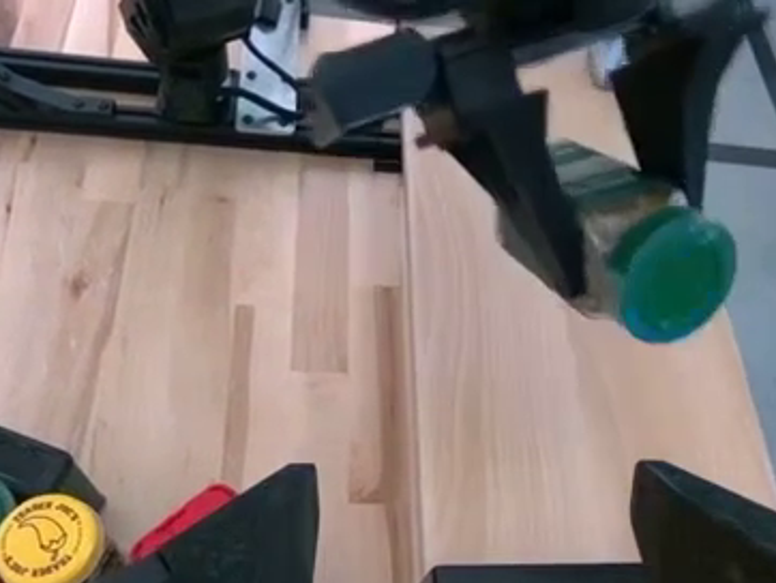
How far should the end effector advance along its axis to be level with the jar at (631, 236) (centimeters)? Close to 13.4 centimeters.
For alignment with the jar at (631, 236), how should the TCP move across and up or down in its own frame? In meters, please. Move the gripper 0.061 meters right and 0.021 meters up.
